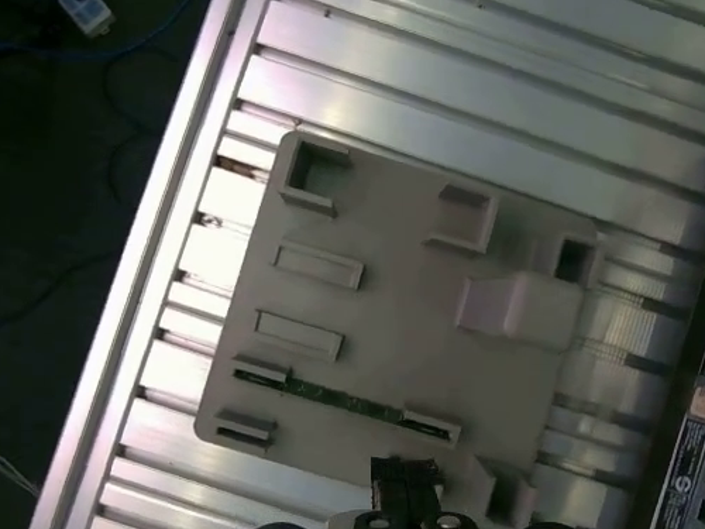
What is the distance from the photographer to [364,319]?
357mm

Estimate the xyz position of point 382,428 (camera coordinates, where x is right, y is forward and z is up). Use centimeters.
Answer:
(1.9, 35.4, -10.4)

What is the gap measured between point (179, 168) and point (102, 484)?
8.32 inches

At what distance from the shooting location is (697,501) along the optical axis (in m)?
0.335

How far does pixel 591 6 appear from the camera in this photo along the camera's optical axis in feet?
1.222

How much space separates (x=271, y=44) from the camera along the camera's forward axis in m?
0.372

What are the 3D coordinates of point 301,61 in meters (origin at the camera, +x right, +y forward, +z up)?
(-0.034, 0.375, 0.136)

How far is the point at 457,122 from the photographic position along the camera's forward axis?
370 mm

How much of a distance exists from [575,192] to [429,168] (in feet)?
0.326

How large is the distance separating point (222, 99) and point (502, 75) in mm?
188

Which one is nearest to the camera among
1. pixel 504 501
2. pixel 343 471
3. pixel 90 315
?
pixel 504 501

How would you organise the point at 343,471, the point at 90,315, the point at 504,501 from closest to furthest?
1. the point at 504,501
2. the point at 343,471
3. the point at 90,315

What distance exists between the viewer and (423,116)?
369 millimetres

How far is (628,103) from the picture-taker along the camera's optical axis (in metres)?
0.370

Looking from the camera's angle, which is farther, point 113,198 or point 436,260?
point 113,198

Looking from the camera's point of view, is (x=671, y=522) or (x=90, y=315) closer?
(x=671, y=522)

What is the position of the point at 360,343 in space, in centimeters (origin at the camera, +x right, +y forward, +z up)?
(0.5, 35.6, -5.0)

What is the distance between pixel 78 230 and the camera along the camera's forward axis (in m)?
1.183

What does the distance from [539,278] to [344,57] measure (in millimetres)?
223

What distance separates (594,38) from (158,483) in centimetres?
41.5

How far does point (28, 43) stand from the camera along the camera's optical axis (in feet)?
3.857

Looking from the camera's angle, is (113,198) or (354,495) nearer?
(354,495)

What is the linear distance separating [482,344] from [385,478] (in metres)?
0.222
